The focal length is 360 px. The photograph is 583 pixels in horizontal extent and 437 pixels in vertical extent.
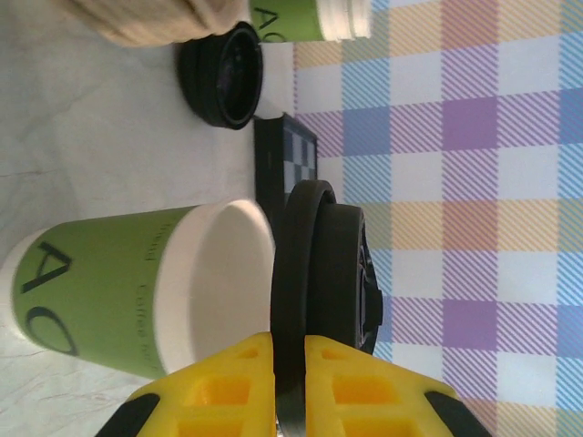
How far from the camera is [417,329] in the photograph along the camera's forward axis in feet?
2.145

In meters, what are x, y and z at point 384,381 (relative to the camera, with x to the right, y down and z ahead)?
(0.019, 0.031, 0.068)

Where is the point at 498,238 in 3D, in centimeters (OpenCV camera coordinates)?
(36.4, 3.2, 60.8)

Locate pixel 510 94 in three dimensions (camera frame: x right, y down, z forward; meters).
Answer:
(0.376, -0.211, 0.594)

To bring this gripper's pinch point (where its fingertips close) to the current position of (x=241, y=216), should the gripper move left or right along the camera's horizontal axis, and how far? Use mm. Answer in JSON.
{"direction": "left", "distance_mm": 21}

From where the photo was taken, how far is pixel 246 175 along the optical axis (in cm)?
43.0

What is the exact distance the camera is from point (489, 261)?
24.16 inches

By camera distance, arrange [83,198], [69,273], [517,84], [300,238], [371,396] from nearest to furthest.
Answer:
[371,396], [300,238], [69,273], [83,198], [517,84]

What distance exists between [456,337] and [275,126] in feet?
1.623

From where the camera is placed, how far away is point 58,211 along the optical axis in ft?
0.629

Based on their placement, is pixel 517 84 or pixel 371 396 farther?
pixel 517 84

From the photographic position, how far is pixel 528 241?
23.43 inches

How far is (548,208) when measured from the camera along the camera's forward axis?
584mm

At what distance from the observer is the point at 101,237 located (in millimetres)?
147

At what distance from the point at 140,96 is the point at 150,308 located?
0.607 feet

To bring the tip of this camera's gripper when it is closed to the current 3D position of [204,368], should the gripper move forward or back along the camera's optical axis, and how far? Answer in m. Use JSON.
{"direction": "back", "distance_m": 0.020}

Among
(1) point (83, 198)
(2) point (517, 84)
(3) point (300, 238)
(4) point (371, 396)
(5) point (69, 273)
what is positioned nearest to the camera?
(4) point (371, 396)

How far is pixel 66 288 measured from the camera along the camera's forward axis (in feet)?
0.469

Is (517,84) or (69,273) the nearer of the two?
(69,273)

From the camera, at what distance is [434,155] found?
633mm

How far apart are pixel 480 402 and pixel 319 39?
0.655 metres

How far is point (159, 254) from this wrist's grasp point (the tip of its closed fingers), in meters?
0.062

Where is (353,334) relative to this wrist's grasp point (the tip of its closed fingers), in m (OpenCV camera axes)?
(0.017, -0.005, 0.000)

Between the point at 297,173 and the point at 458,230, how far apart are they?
0.327 metres

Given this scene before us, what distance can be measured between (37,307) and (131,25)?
130 millimetres

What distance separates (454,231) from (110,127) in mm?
578

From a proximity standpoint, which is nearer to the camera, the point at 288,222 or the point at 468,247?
the point at 288,222
